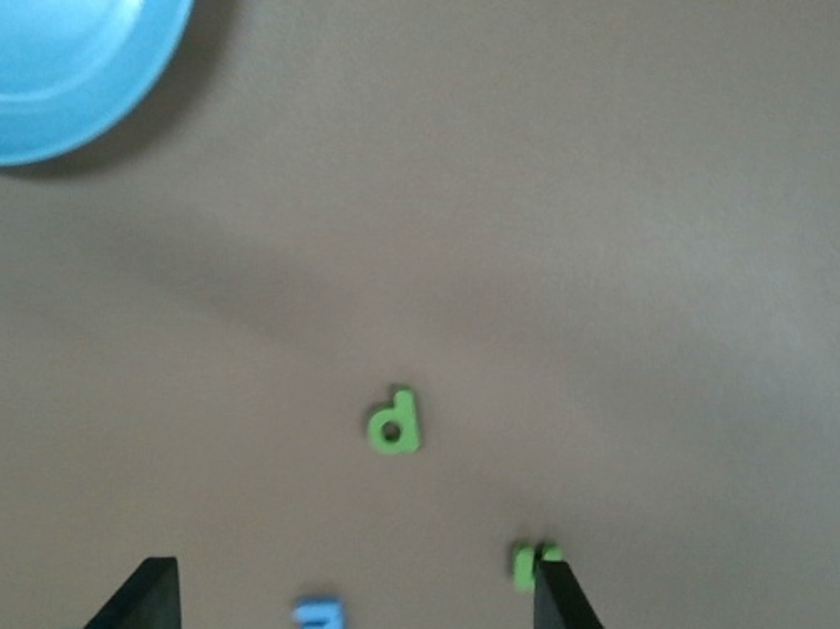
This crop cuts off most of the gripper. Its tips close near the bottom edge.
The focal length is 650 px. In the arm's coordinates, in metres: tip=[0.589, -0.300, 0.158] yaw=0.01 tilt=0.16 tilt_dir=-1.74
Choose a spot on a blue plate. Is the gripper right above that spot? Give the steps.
Blue plate: at (2, 54)
Where the gripper would land: (385, 399)
Error right in the image ~ -0.164 m
Error up in the image ~ 0.163 m
Image right, in the arm's axes = (cos(yaw), sin(yaw)) = (cos(0.01), sin(0.01)) = (1.000, 0.010)
Image up, in the arm's axes = (-sin(yaw), cos(yaw)) = (-0.010, 1.000)
Move = error right * image right + error up * image up = -0.164 * (1.000, 0.010) + 0.163 * (-0.010, 1.000) = (-0.166, 0.161) m
New position = tip + move = (0.589, -0.300) + (-0.166, 0.161) = (0.423, -0.139) m
Length of the move = sqrt((-0.166)**2 + 0.161**2) = 0.231 m
Lined up (within 0.02 m)? 0.231 >= 0.02, so no
